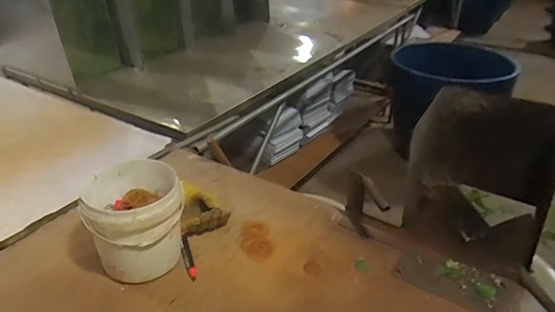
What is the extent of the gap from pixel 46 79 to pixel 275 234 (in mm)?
1075

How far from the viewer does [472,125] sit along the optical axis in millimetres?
1011

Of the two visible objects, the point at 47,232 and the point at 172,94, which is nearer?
the point at 47,232

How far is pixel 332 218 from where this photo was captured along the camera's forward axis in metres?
0.948

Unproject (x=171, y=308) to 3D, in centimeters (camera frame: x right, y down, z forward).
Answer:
(-18.2, 26.2, 76.4)

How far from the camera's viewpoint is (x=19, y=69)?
1577 mm

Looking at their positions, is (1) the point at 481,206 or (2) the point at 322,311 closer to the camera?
(2) the point at 322,311

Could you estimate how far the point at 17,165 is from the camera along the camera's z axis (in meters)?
1.131

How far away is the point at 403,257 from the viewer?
0.861m

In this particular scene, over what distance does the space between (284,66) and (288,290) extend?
38.73 inches

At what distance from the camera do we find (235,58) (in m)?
1.713

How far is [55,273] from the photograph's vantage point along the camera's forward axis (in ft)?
2.685

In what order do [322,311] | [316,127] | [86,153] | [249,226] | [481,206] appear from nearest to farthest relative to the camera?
[322,311], [249,226], [86,153], [481,206], [316,127]

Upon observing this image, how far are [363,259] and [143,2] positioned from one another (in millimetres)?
1409

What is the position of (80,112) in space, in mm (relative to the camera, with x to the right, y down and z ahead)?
(-605, -134, 1369)

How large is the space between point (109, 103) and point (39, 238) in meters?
0.637

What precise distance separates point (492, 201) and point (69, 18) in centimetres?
161.1

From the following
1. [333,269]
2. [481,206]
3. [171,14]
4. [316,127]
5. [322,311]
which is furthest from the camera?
[316,127]

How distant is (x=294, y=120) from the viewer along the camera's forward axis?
2.030m

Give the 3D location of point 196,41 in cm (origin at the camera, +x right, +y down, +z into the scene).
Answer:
(-32.6, -45.9, 178.0)

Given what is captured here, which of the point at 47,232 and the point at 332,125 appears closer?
the point at 47,232

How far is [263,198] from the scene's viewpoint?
3.337 feet

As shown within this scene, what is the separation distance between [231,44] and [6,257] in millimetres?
1121
